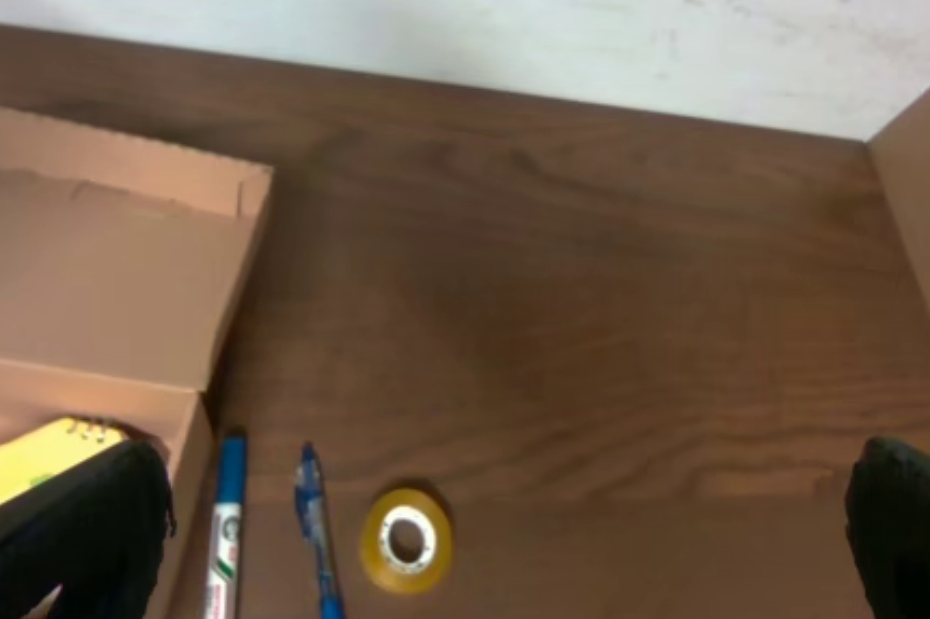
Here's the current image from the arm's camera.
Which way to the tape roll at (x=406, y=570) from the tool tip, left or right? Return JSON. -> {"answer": "left"}
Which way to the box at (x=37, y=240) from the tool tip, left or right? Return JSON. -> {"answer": "left"}
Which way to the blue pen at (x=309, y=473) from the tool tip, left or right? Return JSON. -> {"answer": "left"}
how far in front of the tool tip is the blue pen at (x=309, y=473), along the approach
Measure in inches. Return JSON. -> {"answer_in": 10.2}
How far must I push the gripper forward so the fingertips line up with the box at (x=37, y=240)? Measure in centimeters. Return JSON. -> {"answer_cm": 28.2}
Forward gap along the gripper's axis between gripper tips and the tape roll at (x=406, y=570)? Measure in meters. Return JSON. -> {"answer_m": 0.218}
